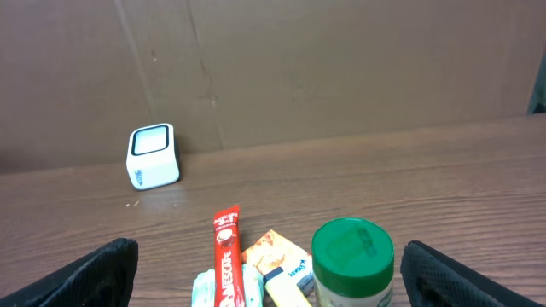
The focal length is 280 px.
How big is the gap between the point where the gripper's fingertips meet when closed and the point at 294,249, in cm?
22.1

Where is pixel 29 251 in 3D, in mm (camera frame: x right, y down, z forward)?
(-363, 149, 413)

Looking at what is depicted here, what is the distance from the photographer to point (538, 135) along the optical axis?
0.49 metres

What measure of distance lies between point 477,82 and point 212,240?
58.1 cm

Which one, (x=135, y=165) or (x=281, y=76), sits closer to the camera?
(x=135, y=165)

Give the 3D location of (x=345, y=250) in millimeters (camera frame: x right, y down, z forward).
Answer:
(59, 76, 216)

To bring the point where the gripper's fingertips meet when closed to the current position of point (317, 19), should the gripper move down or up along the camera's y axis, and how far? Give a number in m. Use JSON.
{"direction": "up", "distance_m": 0.285}

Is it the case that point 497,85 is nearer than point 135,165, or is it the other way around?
point 135,165

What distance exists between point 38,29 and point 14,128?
0.891 ft

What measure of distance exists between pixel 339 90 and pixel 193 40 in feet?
1.02

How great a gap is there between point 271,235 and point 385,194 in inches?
7.38

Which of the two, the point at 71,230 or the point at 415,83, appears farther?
the point at 415,83

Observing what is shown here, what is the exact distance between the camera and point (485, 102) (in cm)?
56.1

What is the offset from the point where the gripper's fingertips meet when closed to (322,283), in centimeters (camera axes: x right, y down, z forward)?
(4.1, 6.8, 12.0)

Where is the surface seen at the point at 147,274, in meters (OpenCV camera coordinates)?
(-0.151, 0.149, 0.335)

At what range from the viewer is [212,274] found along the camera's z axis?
0.928 ft

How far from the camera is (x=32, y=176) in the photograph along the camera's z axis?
2.213ft

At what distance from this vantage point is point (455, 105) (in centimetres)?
56.7

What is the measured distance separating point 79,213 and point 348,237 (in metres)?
0.48

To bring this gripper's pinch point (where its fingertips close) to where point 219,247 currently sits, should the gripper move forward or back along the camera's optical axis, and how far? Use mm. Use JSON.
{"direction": "forward", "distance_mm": 200}

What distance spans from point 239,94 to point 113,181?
326mm

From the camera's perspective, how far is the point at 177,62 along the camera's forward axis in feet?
1.88

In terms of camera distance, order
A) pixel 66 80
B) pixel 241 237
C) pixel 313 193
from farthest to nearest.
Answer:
pixel 66 80 > pixel 313 193 > pixel 241 237

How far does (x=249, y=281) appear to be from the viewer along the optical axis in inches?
10.23

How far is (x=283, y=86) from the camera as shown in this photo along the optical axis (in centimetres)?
57.8

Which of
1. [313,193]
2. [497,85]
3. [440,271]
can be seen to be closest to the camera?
[440,271]

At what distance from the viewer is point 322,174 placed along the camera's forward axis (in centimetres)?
47.9
